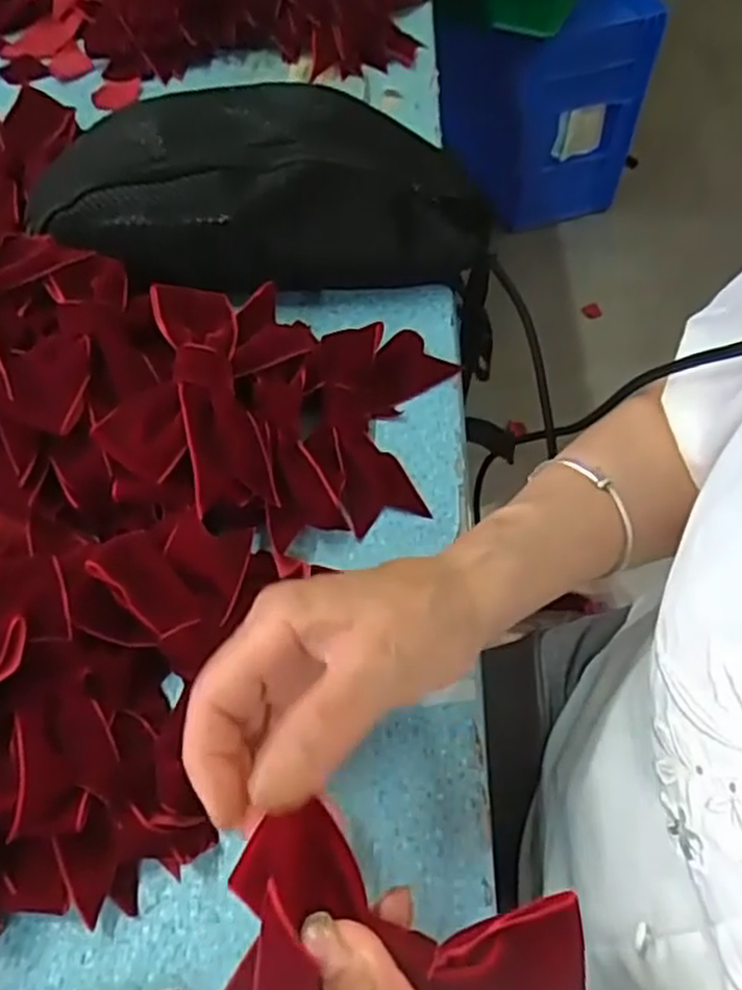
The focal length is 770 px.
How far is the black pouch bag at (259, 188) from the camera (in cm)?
46.2
